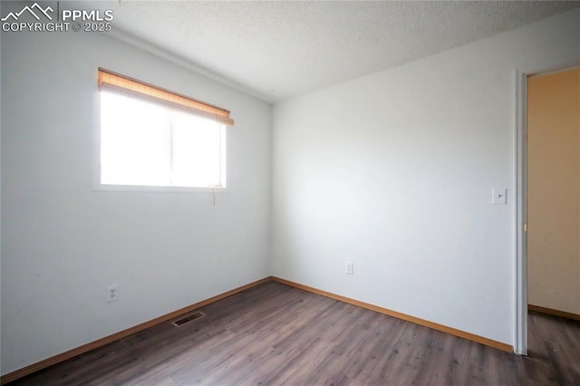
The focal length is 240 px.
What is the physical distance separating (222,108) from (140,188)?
127 cm

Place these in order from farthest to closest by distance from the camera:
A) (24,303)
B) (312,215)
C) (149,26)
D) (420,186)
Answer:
(312,215) > (420,186) > (149,26) > (24,303)

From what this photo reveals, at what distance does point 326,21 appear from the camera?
177 centimetres

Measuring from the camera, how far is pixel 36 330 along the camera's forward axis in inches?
63.1

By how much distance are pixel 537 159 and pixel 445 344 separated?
2118 millimetres

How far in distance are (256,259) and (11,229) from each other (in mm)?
2267

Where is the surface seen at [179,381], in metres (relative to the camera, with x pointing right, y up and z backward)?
(-0.70, -1.20, -1.53)

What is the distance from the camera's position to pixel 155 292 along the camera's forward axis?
7.25ft

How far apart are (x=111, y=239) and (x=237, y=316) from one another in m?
1.32

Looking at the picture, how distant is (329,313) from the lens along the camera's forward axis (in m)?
2.44

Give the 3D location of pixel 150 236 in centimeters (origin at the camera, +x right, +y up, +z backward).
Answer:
(-125, -39, -218)

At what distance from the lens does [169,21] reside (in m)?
1.78

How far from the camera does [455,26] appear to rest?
1.82 metres

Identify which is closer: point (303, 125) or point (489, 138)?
point (489, 138)

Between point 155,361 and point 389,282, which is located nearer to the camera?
point 155,361

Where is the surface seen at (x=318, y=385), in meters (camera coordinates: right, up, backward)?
(0.18, -1.20, -1.50)

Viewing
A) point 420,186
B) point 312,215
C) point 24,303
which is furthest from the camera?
point 312,215

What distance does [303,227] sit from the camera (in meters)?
3.11

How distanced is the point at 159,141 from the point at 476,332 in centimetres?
325

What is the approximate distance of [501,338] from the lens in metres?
1.86

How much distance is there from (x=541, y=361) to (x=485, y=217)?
3.45ft

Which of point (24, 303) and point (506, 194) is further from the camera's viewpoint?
point (506, 194)

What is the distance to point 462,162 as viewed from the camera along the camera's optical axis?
2.06 metres
